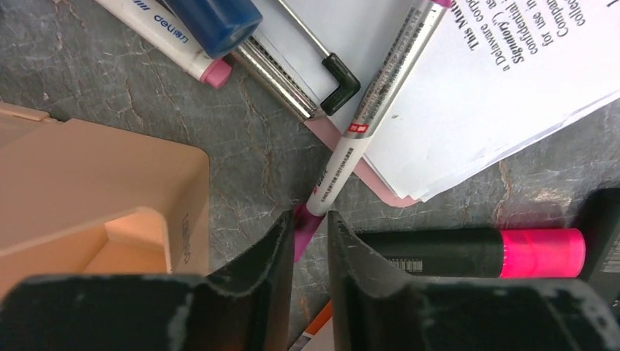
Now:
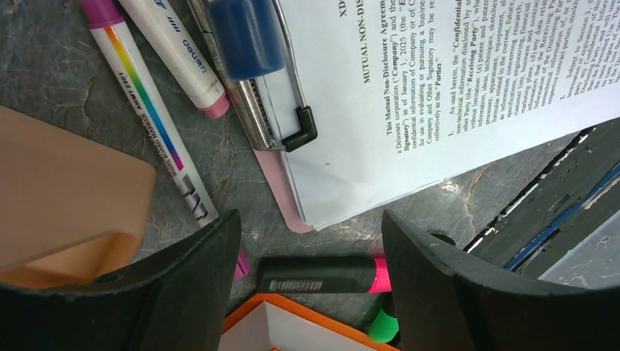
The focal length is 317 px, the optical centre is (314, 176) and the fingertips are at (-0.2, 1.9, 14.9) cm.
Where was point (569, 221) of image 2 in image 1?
out of view
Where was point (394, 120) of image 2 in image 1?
[477, 24]
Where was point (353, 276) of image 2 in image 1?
[466, 255]
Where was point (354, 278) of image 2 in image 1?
[468, 257]
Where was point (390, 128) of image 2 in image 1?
[472, 37]
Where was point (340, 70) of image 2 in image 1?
out of view
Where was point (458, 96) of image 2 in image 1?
out of view
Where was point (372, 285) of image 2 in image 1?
[502, 266]
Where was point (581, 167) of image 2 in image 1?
out of view
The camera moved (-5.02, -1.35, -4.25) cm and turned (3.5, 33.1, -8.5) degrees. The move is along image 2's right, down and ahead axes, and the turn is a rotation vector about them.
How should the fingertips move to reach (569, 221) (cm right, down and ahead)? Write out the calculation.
Same point in image 1: out of view, so can't triangulate
Depth ≈ 25.5 cm
Right of the camera ≈ 20.8 cm
Down from the camera ≈ 3.6 cm
From the fingertips = (right, down, depth) - fingertips = (20.8, 3.6, 25.5) - (-0.2, 1.9, 14.9) = (21.0, 1.7, 10.6) cm
Between the fingers? no
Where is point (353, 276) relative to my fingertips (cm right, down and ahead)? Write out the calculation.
Same point in image 1: (466, 255)
Lens distortion: small
Corrected for the turn = (466, 255) rotated by (-3.5, -33.1, 8.5) degrees = (260, 276)
Disparity in x = 260 - 353 = -93 px
Pixels from centre = 260 - 314 = -54 px
Depth = (focal length · move right - pixels from centre · move ahead) / disparity = (317 · (-5.02) - (-54) · (-4.25)) / (-93) = (-1591.34 - 229.5) / (-93) = -1820.84 / (-93) = 19.6 cm
Right of the camera = (x - centre x) · depth / focal length = (353 - 314) · 19.6 / 317 = 2.4 cm
Down from the camera = (y - centre y) · depth / focal length = (276 - 176) · 19.6 / 317 = 6.2 cm
From the fingertips = (right, down, depth) - fingertips = (2.4, 6.2, 19.6) - (-0.2, 1.9, 14.9) = (2.6, 4.3, 4.7) cm
Between the fingers? no
